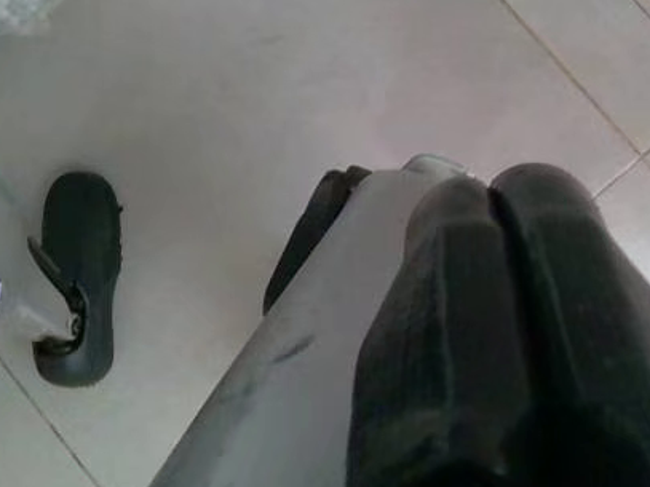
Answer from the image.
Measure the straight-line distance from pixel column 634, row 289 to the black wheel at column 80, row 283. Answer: It's about 56.7 cm.
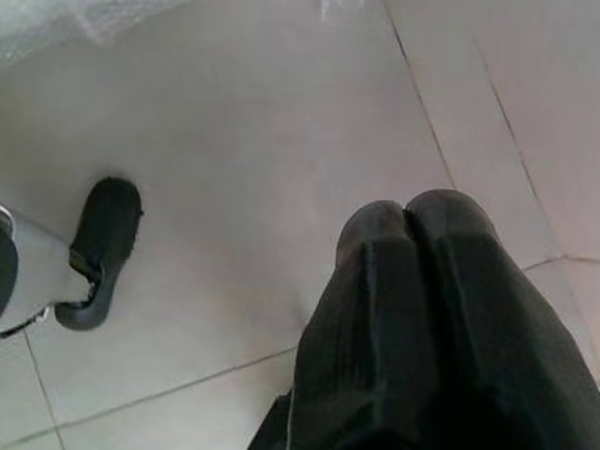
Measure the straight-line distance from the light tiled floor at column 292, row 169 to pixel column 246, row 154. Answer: It's about 5.9 cm.
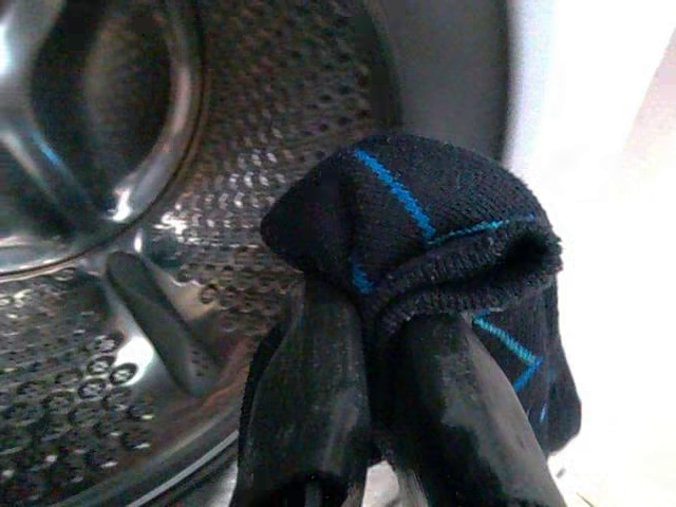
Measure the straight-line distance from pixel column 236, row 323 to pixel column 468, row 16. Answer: It's about 32.4 cm.
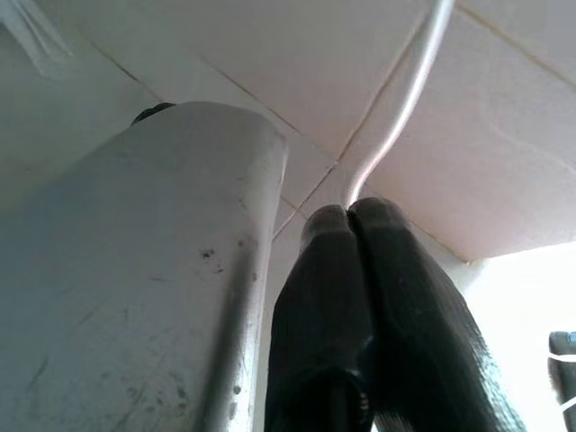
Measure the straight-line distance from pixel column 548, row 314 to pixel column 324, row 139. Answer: It's about 37.4 cm.
